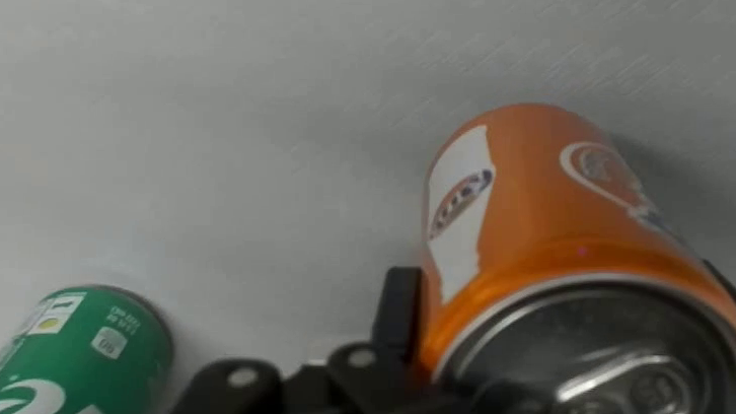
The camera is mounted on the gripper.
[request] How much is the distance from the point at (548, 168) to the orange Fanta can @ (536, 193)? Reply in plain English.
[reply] The actual distance between the point at (548, 168) and the orange Fanta can @ (536, 193) is close to 1.2 centimeters.
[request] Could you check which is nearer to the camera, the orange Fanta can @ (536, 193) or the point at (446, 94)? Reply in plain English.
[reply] Looking at the orange Fanta can @ (536, 193) and the point at (446, 94), what sits nearer the lens is the orange Fanta can @ (536, 193).
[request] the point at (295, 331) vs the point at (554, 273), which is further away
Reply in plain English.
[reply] In terms of distance to the camera, between the point at (295, 331) and the point at (554, 273) the larger belongs to the point at (295, 331).
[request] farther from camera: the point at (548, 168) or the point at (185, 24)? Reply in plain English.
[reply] Between the point at (185, 24) and the point at (548, 168), the one that lies farther from the camera is the point at (185, 24).
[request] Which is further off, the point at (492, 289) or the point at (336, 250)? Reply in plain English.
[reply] Given the point at (492, 289) and the point at (336, 250), the farther one from the lens is the point at (336, 250).
